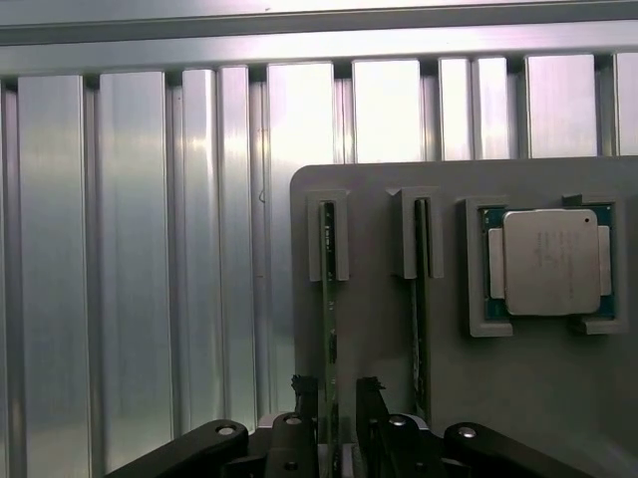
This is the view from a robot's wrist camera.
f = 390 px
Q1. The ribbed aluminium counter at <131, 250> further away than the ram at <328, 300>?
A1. yes

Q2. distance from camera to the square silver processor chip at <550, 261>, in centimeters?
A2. 15.7 centimeters

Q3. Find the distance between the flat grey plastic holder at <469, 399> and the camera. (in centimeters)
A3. 17.0 centimeters

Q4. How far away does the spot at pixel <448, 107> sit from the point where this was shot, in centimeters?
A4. 18.1 centimeters

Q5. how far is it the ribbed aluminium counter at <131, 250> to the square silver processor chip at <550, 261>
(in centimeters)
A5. 18.4 centimeters

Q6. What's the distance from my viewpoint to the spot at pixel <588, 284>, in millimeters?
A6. 156 millimeters

